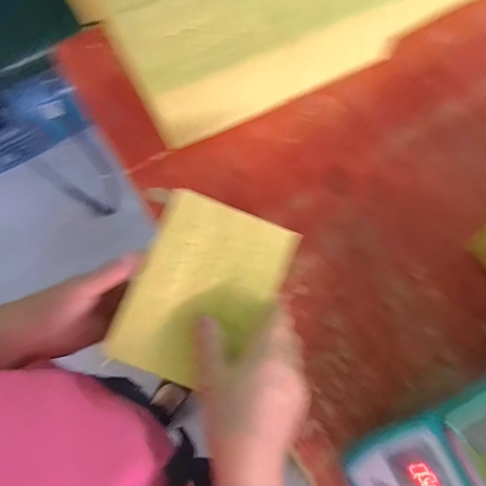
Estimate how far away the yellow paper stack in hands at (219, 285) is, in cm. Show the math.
Opposite edges: (237, 209), (162, 378)
True span: about 16.5 cm
Apparent span = sqrt((237 - 162)^2 + (378 - 209)^2) = 185 px
Focal length: about 400 px
Depth = focal length * true span / apparent span = 400 * 16.5 / 185 = 35.7 cm
